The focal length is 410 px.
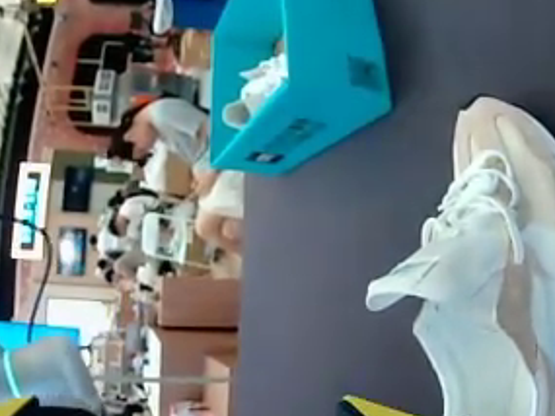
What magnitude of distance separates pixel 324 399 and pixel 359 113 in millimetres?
400

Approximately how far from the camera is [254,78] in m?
0.634

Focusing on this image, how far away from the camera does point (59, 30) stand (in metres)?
6.448

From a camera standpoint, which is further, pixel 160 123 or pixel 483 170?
pixel 160 123

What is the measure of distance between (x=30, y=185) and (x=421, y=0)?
7.377 metres

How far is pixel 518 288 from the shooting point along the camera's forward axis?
0.206m

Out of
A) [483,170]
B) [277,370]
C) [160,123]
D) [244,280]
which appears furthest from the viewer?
[160,123]

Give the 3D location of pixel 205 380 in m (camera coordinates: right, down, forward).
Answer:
(-0.363, 0.918, 2.028)

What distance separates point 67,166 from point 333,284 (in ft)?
23.446

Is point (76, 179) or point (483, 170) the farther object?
point (76, 179)

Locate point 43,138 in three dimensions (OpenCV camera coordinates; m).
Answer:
(-4.148, -1.367, 6.513)

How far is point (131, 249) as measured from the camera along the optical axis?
16.119 ft

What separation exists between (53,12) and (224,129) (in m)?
7.689

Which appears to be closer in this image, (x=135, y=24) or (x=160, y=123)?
(x=160, y=123)

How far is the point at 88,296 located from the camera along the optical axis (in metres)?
6.062

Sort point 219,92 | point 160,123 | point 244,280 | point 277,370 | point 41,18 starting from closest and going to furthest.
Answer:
point 277,370 < point 219,92 < point 244,280 < point 160,123 < point 41,18

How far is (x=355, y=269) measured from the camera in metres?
0.537

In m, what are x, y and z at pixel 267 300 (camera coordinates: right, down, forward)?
(-0.017, 0.186, 0.815)

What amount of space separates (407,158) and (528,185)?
21.3cm

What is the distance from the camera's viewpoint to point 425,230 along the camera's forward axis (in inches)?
10.72

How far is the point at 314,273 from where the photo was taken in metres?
0.639

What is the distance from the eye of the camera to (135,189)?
4.787m

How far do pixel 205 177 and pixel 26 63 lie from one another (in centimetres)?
648.3
